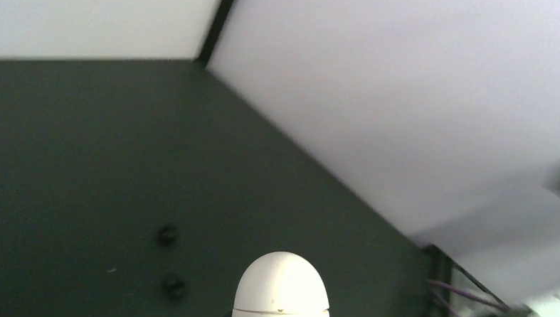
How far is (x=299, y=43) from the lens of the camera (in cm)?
70.9

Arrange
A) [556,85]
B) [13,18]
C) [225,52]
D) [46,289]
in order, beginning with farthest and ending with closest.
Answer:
[225,52], [556,85], [13,18], [46,289]

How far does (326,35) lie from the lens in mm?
674

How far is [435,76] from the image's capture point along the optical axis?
592mm

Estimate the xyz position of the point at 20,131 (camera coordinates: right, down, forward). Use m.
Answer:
(-0.320, -0.033, 0.377)

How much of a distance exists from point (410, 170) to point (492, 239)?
8.15 inches

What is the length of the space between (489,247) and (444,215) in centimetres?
10.3

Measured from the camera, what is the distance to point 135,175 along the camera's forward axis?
1.367ft

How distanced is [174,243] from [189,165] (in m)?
0.145

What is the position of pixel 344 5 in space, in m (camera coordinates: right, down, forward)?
(0.134, -0.318, 0.639)

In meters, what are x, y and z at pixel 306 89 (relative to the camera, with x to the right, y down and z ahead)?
(0.061, -0.163, 0.728)

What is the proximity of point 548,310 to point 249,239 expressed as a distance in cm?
35.1

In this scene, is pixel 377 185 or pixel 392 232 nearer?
pixel 392 232

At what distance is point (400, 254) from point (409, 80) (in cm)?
34.2

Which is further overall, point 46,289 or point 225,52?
point 225,52

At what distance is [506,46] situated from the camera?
1.733 ft

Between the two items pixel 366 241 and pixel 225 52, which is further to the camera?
pixel 225 52

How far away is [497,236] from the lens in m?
0.612

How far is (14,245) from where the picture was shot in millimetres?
284

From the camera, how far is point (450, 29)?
0.561 metres

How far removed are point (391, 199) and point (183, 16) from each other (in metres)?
0.621

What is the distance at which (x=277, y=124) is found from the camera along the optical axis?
0.791m

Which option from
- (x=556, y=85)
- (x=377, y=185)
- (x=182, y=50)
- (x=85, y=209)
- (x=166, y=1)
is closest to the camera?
(x=85, y=209)
